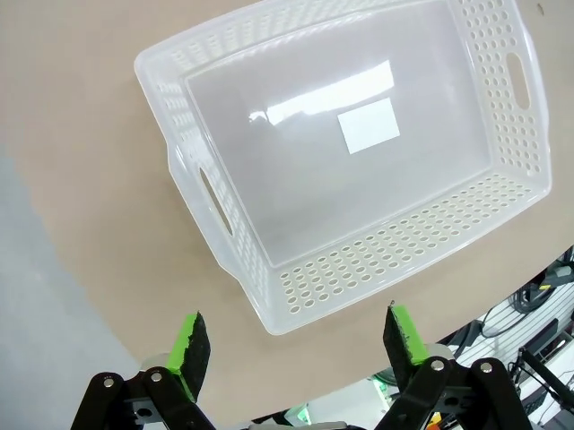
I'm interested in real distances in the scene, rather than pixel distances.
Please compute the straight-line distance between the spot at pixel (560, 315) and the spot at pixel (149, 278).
~99.9cm

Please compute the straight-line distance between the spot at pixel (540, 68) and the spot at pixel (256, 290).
~39.4cm

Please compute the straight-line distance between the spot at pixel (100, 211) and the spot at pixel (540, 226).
~51.0cm

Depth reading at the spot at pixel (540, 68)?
~26.5cm

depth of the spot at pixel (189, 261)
~28.5cm

